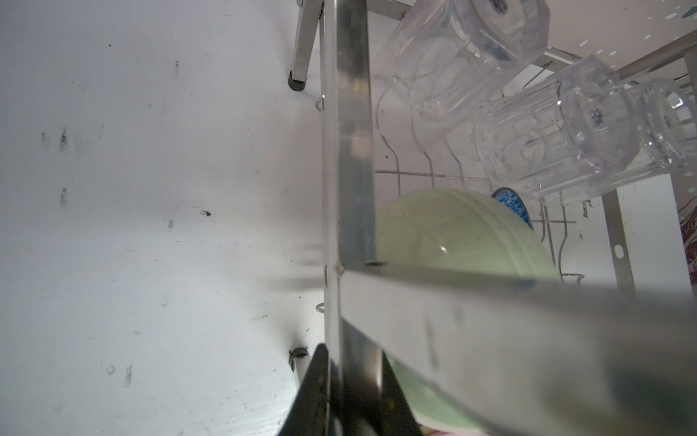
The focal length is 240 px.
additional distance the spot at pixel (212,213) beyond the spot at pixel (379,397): 12.5 cm
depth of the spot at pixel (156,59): 19.2 cm
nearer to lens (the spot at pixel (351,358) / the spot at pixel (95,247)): the spot at pixel (351,358)
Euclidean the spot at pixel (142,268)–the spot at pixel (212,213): 5.6 cm
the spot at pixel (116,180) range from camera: 17.4 cm
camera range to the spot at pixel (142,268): 17.2 cm
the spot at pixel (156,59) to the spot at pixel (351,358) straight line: 24.6 cm
